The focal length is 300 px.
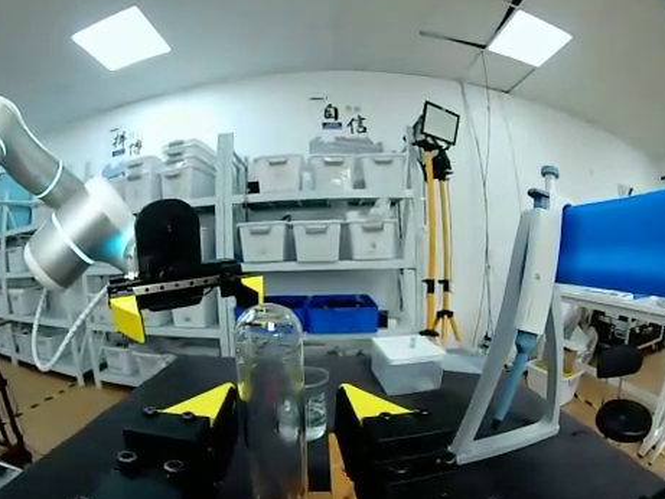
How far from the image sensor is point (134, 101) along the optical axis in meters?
2.302

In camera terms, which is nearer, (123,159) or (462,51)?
(462,51)

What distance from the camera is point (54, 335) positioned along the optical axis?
5.885ft

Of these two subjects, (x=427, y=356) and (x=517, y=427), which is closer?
(x=517, y=427)

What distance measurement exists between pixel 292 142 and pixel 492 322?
7.455 ft

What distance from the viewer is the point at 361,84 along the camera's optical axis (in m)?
2.397

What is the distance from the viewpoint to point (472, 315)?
2.348 meters

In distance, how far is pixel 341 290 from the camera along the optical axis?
2.319m

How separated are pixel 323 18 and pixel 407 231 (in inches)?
64.85

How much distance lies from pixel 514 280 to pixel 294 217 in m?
2.004

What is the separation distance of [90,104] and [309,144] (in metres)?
2.314

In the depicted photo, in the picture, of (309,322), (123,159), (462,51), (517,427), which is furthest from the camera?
(123,159)

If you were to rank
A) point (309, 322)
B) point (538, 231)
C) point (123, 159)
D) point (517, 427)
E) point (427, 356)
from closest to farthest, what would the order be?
point (538, 231) < point (517, 427) < point (427, 356) < point (309, 322) < point (123, 159)

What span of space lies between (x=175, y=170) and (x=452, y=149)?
219.0cm

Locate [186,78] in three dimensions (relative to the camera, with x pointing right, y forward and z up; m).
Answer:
(-1.228, 2.195, 1.582)

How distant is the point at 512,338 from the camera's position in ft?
0.835

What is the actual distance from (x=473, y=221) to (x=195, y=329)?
90.47 inches

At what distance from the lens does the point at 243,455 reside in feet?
0.924

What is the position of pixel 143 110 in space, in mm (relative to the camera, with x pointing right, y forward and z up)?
(-1744, 2300, 1408)

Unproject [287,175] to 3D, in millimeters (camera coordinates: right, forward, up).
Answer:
(-261, 1789, 451)

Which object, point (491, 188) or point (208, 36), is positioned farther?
point (491, 188)

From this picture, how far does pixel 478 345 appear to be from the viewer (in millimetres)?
2341

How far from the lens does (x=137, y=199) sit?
1764mm
